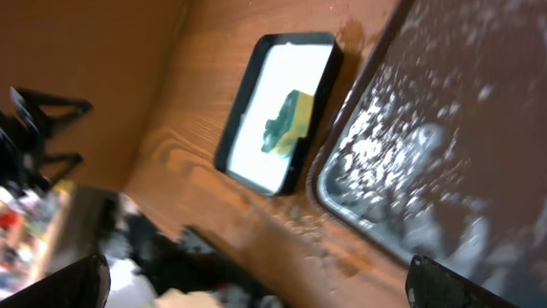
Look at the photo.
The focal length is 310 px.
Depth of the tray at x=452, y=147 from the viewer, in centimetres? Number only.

35.5

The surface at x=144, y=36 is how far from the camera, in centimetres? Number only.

89.6

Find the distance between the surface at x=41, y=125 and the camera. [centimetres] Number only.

30.8

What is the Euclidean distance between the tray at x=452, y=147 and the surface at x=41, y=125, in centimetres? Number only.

44.4

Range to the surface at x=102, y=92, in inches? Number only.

33.7

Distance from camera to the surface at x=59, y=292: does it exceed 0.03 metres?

Yes.

